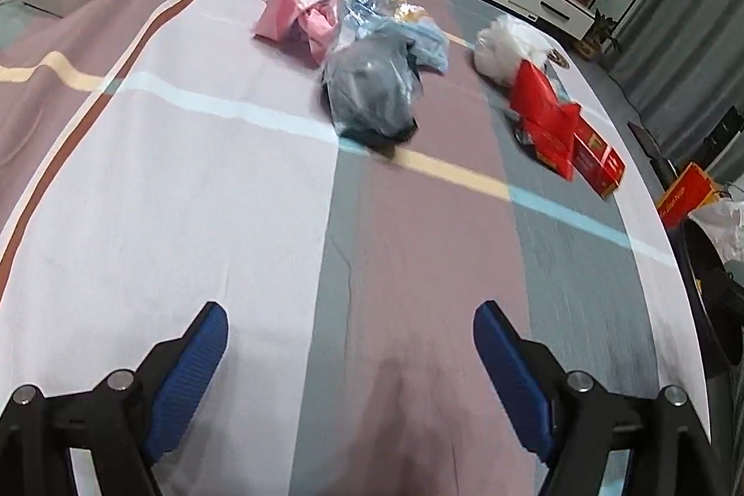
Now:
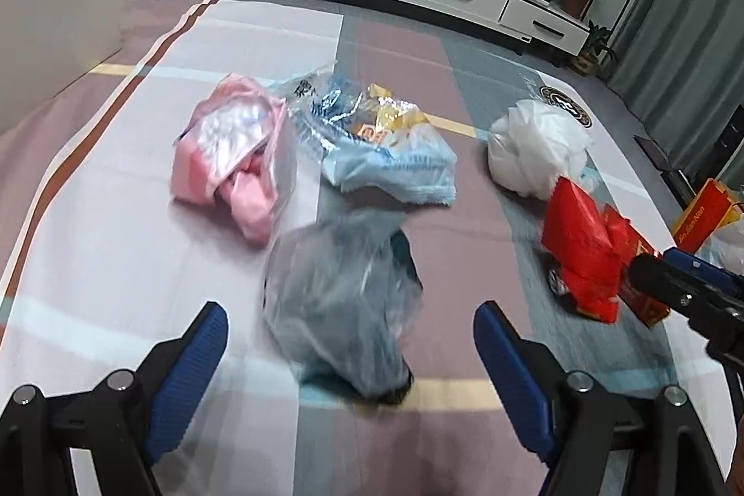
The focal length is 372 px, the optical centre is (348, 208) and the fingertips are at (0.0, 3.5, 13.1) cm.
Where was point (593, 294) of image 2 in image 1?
[549, 143]
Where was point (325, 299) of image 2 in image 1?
[368, 66]
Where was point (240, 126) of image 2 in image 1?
out of view
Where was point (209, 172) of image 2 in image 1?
[298, 3]
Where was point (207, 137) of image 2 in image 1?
out of view
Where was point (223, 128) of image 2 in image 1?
out of view
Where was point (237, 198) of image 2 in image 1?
[311, 21]
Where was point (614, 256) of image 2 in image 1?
[565, 117]
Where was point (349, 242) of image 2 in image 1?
[381, 40]
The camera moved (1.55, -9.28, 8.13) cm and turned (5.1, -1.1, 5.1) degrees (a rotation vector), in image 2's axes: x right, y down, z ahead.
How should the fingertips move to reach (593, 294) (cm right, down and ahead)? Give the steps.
Match in image 1: (549, 143)
Lens distortion: too large to triangulate
Depth by eye ≈ 17.9 cm
Right of the camera ≈ 14.4 cm
Down from the camera ≈ 5.1 cm
Offset = (right, down, depth) − fingertips = (14.4, 5.1, 17.9) − (0.0, 3.5, 13.1) = (14.4, 1.6, 4.8) cm
If I closed now, would that point be between the fingertips? no
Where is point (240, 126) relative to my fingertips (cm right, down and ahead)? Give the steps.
Match in image 1: out of view, so can't triangulate
Depth by eye ≈ 14.7 cm
Right of the camera ≈ -4.5 cm
Down from the camera ≈ -3.4 cm
Offset = (right, down, depth) − fingertips = (-4.5, -3.4, 14.7) − (0.0, 3.5, 13.1) = (-4.5, -6.9, 1.6) cm
If I closed now, would that point be between the fingertips? no
